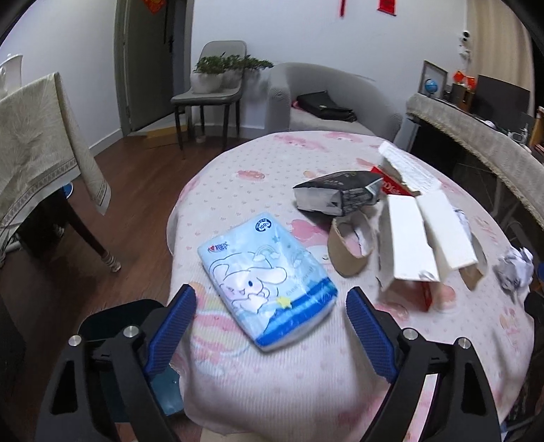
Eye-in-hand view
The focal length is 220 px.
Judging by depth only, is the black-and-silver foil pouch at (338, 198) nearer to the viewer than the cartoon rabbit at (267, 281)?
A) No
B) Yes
A
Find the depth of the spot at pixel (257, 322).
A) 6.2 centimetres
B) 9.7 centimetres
B
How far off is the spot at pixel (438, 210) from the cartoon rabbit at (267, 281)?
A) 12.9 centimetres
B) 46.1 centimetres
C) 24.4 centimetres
A
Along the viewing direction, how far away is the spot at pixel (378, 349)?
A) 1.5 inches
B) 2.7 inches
B
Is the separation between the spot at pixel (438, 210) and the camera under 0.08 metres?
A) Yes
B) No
B
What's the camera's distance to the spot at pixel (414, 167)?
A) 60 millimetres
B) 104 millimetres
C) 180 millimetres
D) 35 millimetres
C
